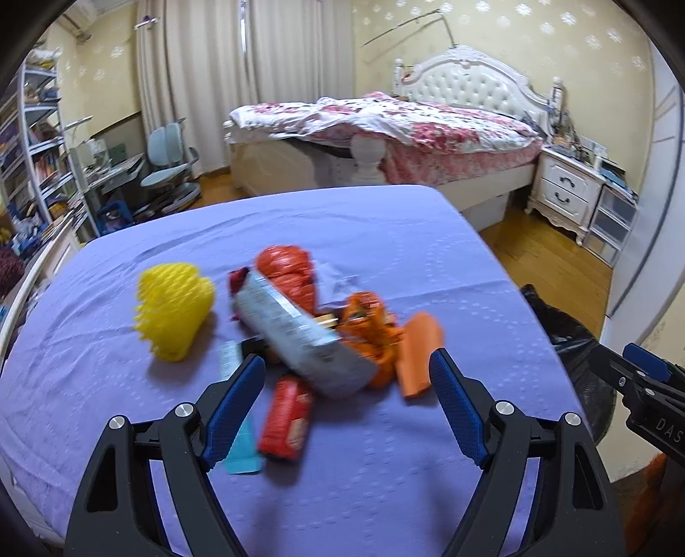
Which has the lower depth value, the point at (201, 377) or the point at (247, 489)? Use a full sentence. Looking at the point at (201, 377) and the point at (247, 489), what sits nearer the lens is the point at (247, 489).
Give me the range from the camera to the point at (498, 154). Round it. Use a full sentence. The z-distance from the camera to the point at (498, 154) is 39 inches.
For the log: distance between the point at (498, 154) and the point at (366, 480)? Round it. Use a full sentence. The 3D distance between the point at (498, 154) and the point at (366, 480) comes to 54 inches.
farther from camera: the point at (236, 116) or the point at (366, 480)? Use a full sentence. From the camera's viewpoint, the farther of the point at (236, 116) and the point at (366, 480) is the point at (236, 116).
